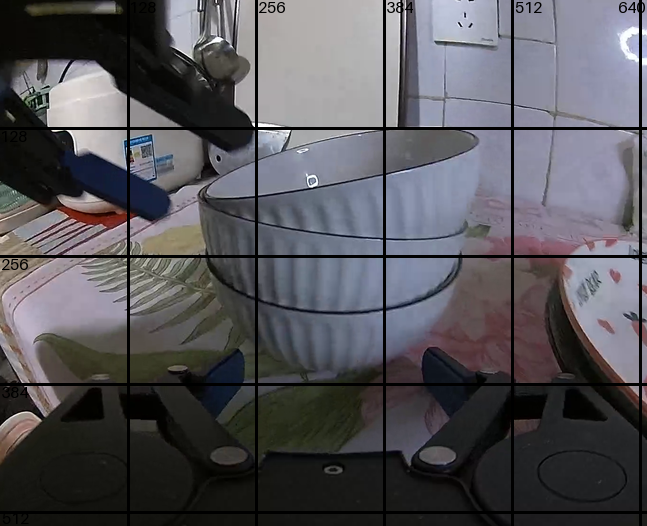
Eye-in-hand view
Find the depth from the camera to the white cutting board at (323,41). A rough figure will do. Close to 42 centimeters.
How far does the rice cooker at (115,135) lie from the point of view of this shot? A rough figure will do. Looks like 38 centimeters.
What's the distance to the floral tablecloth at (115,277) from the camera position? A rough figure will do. Its depth is about 27 centimeters.
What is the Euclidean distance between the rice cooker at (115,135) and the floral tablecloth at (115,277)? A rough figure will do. The distance is about 23 centimeters.
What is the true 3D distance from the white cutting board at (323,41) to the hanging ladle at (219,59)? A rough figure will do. Approximately 16 centimeters.
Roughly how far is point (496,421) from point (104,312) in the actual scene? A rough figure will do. My estimate is 25 centimeters.
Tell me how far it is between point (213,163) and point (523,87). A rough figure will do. approx 47 centimeters
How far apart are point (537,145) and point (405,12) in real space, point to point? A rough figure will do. My estimate is 24 centimeters.
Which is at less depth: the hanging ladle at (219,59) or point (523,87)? Point (523,87) is in front.
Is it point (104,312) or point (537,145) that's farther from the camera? Point (537,145) is further.
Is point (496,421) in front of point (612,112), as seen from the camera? yes
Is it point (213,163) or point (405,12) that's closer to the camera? That's point (405,12).
